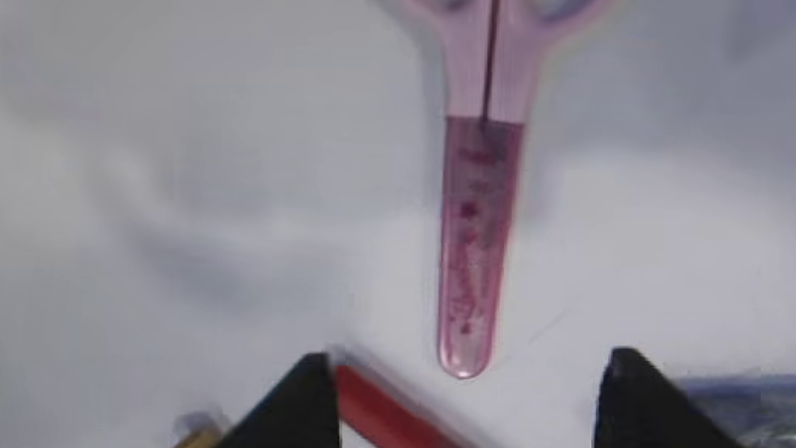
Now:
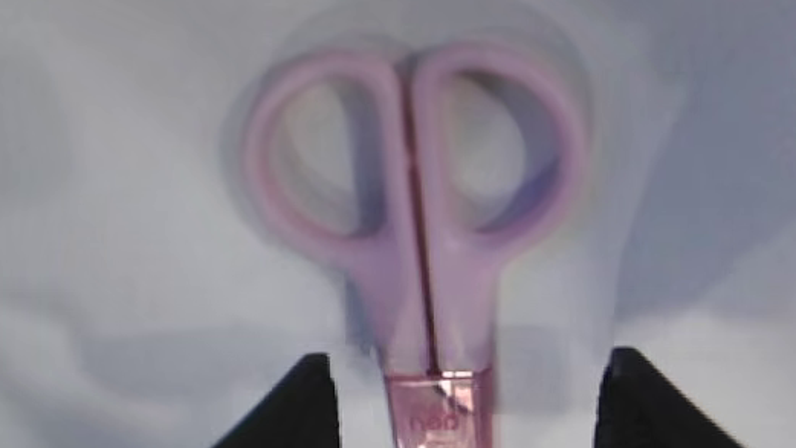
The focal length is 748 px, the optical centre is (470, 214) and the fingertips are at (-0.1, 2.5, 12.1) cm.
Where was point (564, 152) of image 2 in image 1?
out of view
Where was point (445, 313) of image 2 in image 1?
[499, 75]
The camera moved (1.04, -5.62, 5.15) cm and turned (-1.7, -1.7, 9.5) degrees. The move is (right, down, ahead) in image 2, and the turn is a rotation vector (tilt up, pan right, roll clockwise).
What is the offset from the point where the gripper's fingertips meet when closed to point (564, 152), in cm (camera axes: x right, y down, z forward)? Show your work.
In image 1: out of view, so can't triangulate
Depth by eye ≈ 11.7 cm
Right of the camera = (x − centre x) × depth ÷ focal length = (564 − 470) × 11.7 ÷ 748 = 1.5 cm
Down from the camera = (y − centre y) × depth ÷ focal length = (152 − 214) × 11.7 ÷ 748 = -1.0 cm
Offset = (right, down, depth) − fingertips = (1.5, -1.0, 11.7) − (-0.1, 2.5, 12.1) = (1.6, -3.5, -0.4) cm
Would closing now pinch that exact spot? no
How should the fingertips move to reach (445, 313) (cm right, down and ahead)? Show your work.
In image 1: (499, 75)
Lens distortion: small
Without the rotation = (499, 75) rotated by (1.7, 1.7, -9.5) degrees = (496, 47)
Disparity in y = 47 − 313 = -266 px
Pixels from centre = 47 − 214 = -167 px
Depth = (focal length × move down − pixels from centre × move ahead) ÷ disparity = (748 × (-5.62) − (-167) × 5.15) ÷ (-266) = (-4203.76 − (-860.05)) ÷ (-266) = -3343.71 ÷ (-266) = 12.6 cm
Right of the camera = (x − centre x) × depth ÷ focal length = (445 − 470) × 12.6 ÷ 748 = -0.4 cm
Down from the camera = (y − centre y) × depth ÷ focal length = (313 − 214) × 12.6 ÷ 748 = 1.7 cm
Offset = (right, down, depth) − fingertips = (-0.4, 1.7, 12.6) − (-0.1, 2.5, 12.1) = (-0.3, -0.8, 0.5) cm
Would closing now pinch that exact spot? maybe
